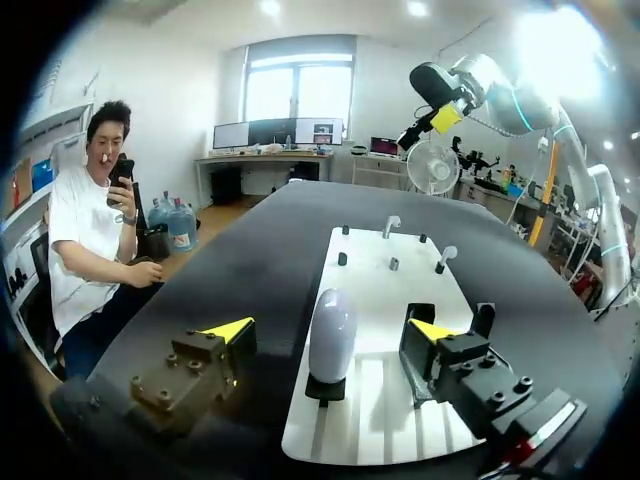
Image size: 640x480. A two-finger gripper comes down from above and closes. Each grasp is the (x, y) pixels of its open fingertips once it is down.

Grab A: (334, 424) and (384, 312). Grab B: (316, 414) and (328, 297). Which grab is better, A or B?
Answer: B

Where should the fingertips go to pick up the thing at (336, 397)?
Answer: [[291, 348], [371, 356]]

